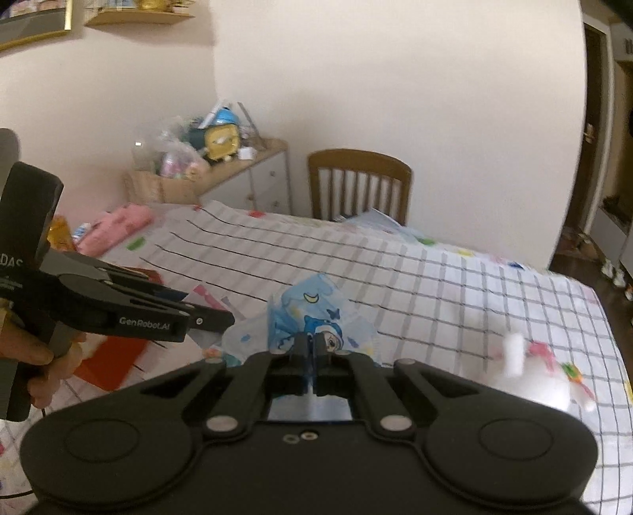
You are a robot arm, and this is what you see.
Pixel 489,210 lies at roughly 41.4 inches from the camera.
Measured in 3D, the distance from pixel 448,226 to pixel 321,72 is 32.9 inches.
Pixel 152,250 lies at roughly 22.3 inches from the camera.
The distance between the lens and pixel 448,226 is 45.8 inches.
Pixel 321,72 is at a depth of 39.1 inches.
